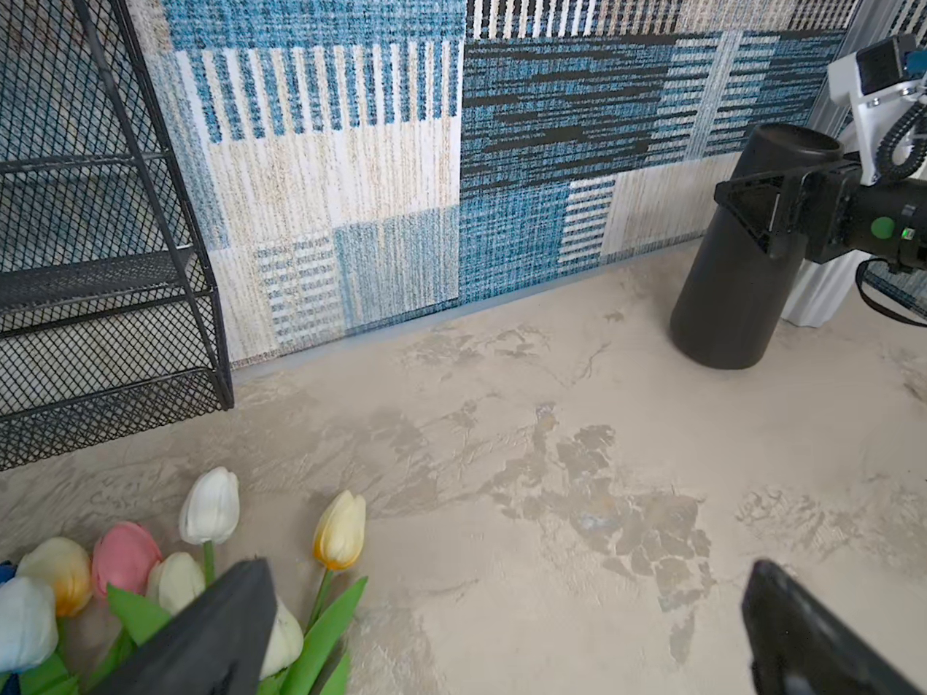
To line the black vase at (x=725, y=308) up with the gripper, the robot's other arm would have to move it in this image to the left.
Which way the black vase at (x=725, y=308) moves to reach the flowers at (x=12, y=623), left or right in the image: left.
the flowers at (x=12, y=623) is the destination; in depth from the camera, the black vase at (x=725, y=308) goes closer
